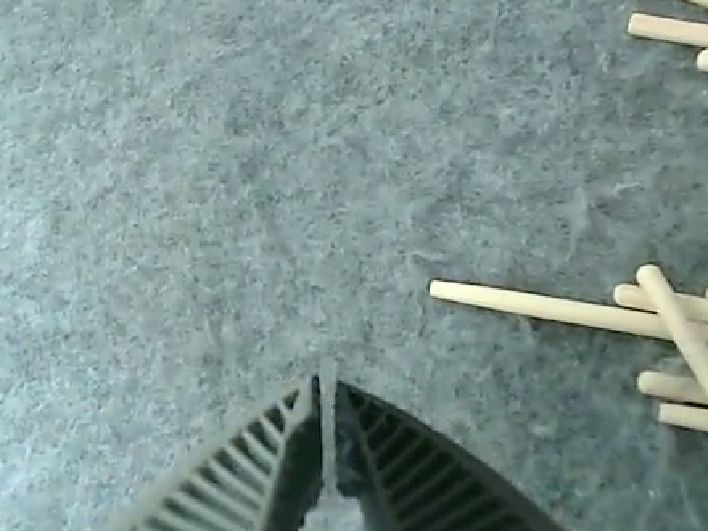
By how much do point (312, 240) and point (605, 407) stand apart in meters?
0.092

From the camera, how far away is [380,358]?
0.635ft

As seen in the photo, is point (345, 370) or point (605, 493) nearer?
point (605, 493)

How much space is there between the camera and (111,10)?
268mm

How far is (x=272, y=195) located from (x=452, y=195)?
5.5 centimetres

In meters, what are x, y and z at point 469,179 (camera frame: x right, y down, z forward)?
(0.032, -0.024, 0.202)

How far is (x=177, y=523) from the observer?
9.2 centimetres

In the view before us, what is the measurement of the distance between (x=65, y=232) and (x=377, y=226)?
0.350 feet

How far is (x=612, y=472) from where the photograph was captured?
16.7cm

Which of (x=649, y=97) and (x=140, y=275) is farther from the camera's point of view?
(x=140, y=275)

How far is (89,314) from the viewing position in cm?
22.8

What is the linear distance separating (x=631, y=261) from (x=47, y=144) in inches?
7.70

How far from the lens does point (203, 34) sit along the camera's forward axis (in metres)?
0.249

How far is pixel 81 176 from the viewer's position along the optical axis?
24.7cm

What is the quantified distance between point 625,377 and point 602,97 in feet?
0.252

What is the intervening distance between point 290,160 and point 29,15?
0.437 ft

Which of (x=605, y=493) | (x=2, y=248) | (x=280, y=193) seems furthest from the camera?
(x=2, y=248)

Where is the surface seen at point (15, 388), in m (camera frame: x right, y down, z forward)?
(-0.105, 0.038, 0.229)

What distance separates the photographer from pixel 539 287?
18.6 cm

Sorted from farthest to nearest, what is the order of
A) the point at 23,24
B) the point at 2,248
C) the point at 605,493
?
the point at 23,24 → the point at 2,248 → the point at 605,493

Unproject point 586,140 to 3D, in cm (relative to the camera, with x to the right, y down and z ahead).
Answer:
(6.3, -3.4, 19.5)

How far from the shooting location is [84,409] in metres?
0.218
